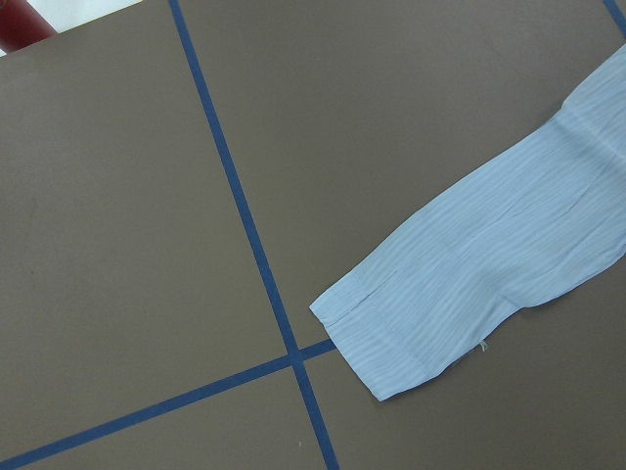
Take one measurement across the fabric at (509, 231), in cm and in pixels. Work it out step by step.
Real span ≈ 12.8 cm
Endpoints: (465, 177), (559, 294)
Span in pixels = √((559 - 465)² + (294 - 177)²) = 150 px
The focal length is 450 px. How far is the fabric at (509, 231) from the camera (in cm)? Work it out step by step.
Depth = focal length × real span / span in pixels = 450 × 12.8 / 150 = 38.4 cm
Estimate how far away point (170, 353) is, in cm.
40.2
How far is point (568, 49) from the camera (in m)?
0.430
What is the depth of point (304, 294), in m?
0.403
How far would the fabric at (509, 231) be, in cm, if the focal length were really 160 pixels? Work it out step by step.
Depth = focal length × real span / span in pixels = 160 × 12.8 / 150 = 13.7 cm
